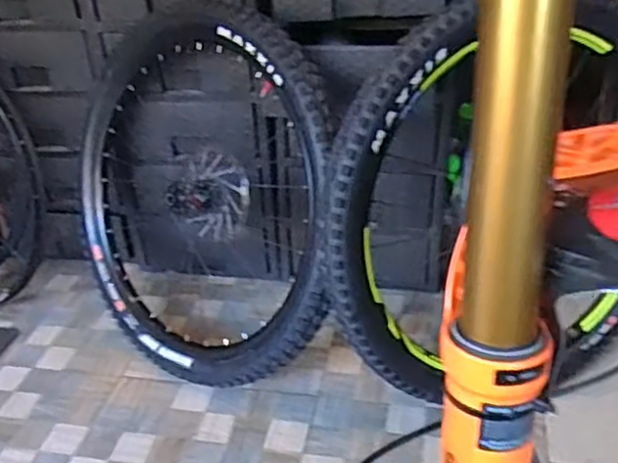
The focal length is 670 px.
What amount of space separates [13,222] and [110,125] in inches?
18.26

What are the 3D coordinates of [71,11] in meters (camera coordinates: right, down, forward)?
(-0.477, -0.442, 1.343)

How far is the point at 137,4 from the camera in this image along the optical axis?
4.300 feet

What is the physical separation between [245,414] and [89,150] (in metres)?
0.628

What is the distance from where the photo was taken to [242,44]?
1108mm

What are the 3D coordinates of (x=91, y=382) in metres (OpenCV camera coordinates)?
(-0.431, 0.299, 1.327)

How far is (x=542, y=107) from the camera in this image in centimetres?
27.5

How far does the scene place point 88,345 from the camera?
4.682 ft

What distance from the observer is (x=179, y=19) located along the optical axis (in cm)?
123.7

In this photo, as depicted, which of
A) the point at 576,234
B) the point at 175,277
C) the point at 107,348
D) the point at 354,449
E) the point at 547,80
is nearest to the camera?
the point at 547,80

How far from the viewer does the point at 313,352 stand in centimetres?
134.7

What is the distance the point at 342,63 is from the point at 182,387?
658mm

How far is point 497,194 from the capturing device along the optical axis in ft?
0.959

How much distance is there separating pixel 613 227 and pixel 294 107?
77.4 centimetres

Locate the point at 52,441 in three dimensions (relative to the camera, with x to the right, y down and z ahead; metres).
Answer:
(-0.463, 0.380, 1.209)

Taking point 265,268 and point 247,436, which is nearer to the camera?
point 247,436

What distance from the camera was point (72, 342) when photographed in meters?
1.436

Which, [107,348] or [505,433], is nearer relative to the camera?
[505,433]

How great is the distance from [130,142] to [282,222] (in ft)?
1.213

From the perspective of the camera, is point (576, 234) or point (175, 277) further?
point (175, 277)

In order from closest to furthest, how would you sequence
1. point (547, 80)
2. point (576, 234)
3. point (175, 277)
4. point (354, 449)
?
point (547, 80)
point (576, 234)
point (354, 449)
point (175, 277)

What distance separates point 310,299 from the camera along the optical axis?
1053 mm

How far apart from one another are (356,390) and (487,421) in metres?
0.960
